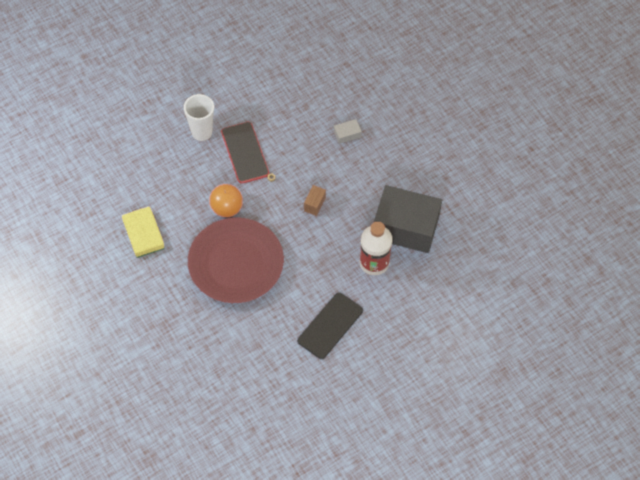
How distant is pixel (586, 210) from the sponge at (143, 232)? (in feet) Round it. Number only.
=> 3
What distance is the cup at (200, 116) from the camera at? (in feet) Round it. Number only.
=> 10
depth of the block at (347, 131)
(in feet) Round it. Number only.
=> 10
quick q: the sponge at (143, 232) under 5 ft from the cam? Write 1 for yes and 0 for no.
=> 0
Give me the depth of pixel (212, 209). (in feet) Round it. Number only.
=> 10
